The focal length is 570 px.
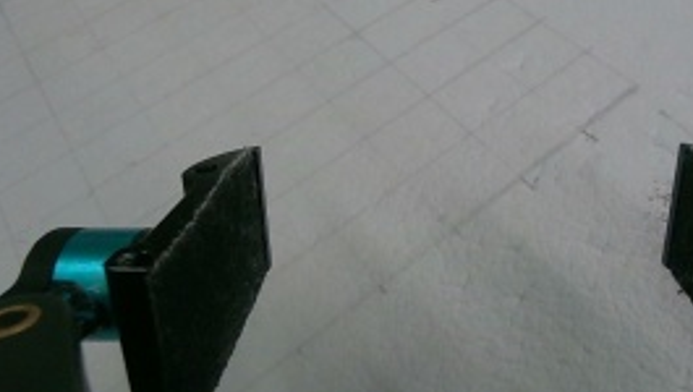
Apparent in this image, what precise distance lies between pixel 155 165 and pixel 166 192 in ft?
0.04

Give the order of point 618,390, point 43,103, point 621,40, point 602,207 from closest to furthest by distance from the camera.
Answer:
point 618,390 < point 602,207 < point 621,40 < point 43,103

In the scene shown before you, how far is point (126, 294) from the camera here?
0.07 m

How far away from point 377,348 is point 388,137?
0.06 m

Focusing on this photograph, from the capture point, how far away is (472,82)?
17.0 cm

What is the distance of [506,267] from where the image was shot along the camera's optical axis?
13.7 cm

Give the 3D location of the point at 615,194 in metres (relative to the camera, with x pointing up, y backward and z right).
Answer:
(0.000, -0.141, 0.070)

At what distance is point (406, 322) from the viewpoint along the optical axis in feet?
0.44

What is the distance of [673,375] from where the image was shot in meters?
0.12

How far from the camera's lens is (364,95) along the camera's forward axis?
17.5cm

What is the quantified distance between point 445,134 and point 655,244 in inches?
2.45

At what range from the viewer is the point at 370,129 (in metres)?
0.17

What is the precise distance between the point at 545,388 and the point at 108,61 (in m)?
0.18

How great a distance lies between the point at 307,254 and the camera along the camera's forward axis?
0.15 meters

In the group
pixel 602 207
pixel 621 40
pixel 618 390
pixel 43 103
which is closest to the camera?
pixel 618 390

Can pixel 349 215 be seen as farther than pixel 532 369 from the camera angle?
Yes

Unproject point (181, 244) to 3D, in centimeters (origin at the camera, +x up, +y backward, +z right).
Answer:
(-0.6, -7.4, -2.0)

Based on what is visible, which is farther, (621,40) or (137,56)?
(137,56)

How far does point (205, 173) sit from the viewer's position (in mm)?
91

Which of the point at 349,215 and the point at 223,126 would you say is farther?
the point at 223,126

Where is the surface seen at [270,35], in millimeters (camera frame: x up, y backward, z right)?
(56, -198, -26)

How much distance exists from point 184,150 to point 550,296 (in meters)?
0.11

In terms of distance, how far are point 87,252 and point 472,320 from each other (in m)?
0.09
